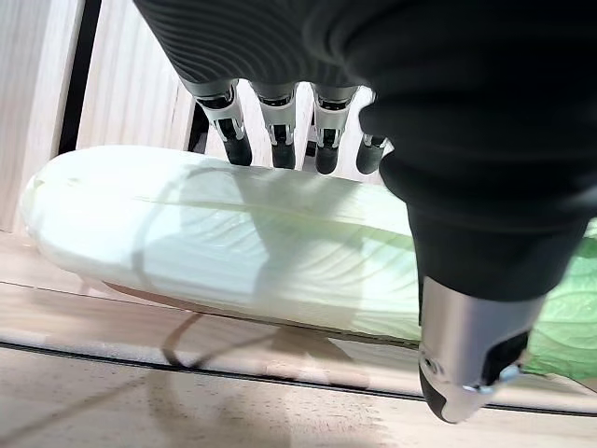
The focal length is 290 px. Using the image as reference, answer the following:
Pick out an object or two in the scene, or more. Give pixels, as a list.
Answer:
- cabbage [251,242]

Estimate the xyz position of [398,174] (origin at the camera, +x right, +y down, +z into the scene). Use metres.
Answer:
(0.020, -0.015, 0.063)

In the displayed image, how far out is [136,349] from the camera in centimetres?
10.5

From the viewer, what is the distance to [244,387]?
0.101 metres

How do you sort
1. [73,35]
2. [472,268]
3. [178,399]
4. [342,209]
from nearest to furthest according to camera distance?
[472,268], [178,399], [342,209], [73,35]

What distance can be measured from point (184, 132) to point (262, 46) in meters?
0.150

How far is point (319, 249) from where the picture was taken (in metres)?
0.118

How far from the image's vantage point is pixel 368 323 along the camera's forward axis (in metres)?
0.122

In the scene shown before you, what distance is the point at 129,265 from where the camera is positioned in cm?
11.6

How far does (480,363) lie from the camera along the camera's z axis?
7.6cm

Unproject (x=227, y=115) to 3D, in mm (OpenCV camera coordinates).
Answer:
(-34, -55, 127)

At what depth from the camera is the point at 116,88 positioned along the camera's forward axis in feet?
0.619

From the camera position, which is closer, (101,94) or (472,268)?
(472,268)

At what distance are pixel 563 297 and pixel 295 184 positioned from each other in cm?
13.6

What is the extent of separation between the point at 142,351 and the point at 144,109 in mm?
160

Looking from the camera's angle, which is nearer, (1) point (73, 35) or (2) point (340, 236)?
(2) point (340, 236)

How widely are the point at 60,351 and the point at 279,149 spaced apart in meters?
0.126

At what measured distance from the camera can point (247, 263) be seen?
4.67 inches
